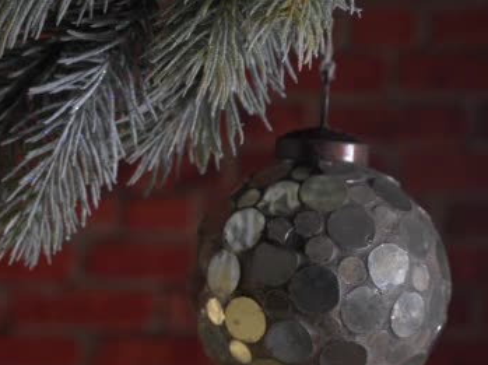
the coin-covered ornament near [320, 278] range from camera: 387 mm
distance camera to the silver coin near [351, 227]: 390 mm
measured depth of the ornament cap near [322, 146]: 410 mm
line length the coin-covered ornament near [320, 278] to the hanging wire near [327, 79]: 87 mm
